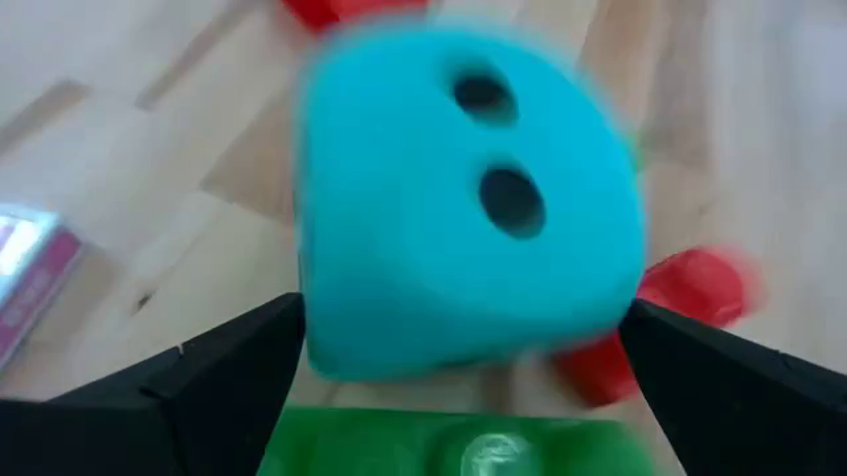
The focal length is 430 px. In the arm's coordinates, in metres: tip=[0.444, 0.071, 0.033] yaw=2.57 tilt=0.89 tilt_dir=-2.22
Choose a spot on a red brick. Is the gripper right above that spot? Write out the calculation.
Red brick: pixel (699, 286)
Going straight down, the gripper lands at: (466, 312)
Offset right in the picture ≈ 0.077 m
Offset up in the picture ≈ 0.016 m
Picture right, in the arm's axes = (cos(yaw), sin(yaw)) = (cos(2.57), sin(2.57)) = (-0.841, 0.541)
Picture up, in the arm's axes = (-sin(yaw), cos(yaw)) = (-0.541, -0.841)
Move = offset right · picture right + offset up · picture up = 0.077 · (-0.841, 0.541) + 0.016 · (-0.541, -0.841) = (-0.073, 0.028) m
Target = tip + move = (0.444, 0.071) + (-0.073, 0.028) = (0.371, 0.099) m
Distance to move = √((-0.073)² + 0.028²) = 0.078 m
Lined up (within 0.02 m)? 0.078 ≥ 0.02, so no
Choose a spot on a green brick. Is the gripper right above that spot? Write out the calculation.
Green brick: pixel (450, 451)
Going straight down, the gripper lands at: (466, 312)
Offset right in the picture ≈ -0.002 m
Offset up in the picture ≈ -0.031 m
Picture right, in the arm's axes = (cos(yaw), sin(yaw)) = (cos(2.57), sin(2.57)) = (-0.841, 0.541)
Picture up, in the arm's axes = (-sin(yaw), cos(yaw)) = (-0.541, -0.841)
Move = offset right · picture right + offset up · picture up = -0.002 · (-0.841, 0.541) + (-0.031) · (-0.541, -0.841) = (0.018, 0.025) m
Target = tip + move = (0.444, 0.071) + (0.018, 0.025) = (0.462, 0.096) m
Distance to move = √(0.018² + 0.025²) = 0.031 m
Lined up (within 0.02 m)? 0.031 ≥ 0.02, so no
